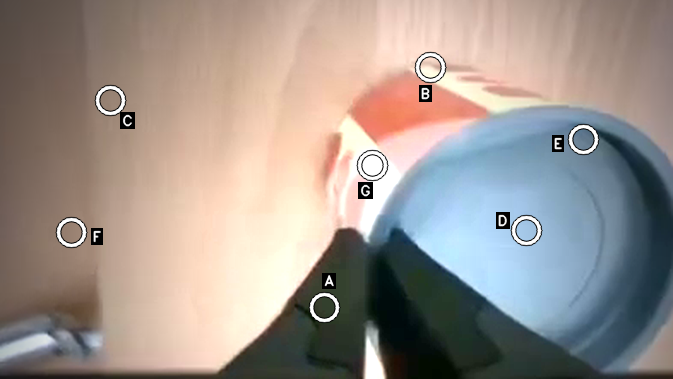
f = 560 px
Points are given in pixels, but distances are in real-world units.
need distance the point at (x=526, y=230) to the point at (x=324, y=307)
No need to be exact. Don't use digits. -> Two inches
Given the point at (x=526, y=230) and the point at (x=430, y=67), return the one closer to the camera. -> The point at (x=526, y=230)
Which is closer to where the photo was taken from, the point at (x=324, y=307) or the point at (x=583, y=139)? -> The point at (x=324, y=307)
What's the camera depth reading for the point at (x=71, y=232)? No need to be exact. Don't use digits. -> Seven inches
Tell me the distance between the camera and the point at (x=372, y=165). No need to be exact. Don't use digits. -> Four inches
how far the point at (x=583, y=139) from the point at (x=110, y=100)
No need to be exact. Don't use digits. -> Four inches
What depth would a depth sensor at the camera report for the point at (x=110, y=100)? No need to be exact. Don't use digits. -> Five inches
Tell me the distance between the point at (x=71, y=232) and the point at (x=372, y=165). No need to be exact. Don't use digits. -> Five inches
